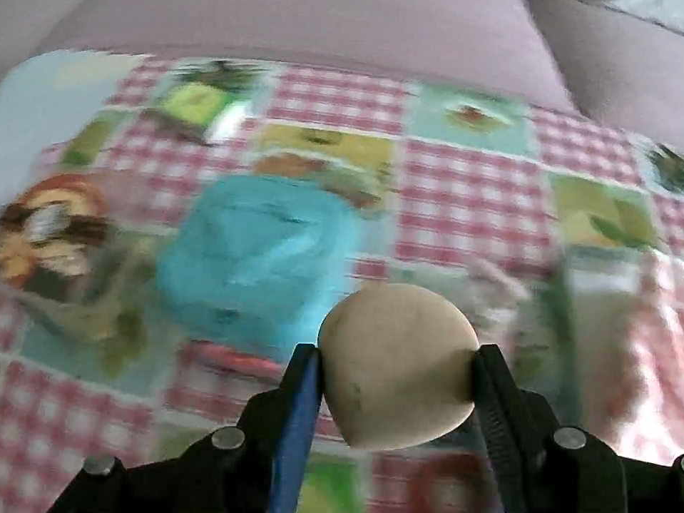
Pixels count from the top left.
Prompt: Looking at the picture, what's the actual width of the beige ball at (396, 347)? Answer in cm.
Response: 4.1 cm

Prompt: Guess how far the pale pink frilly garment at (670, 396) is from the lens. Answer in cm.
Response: 22.0 cm

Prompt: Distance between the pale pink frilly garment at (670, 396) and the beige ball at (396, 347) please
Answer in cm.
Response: 20.9 cm

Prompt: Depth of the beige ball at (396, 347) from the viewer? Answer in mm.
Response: 117 mm

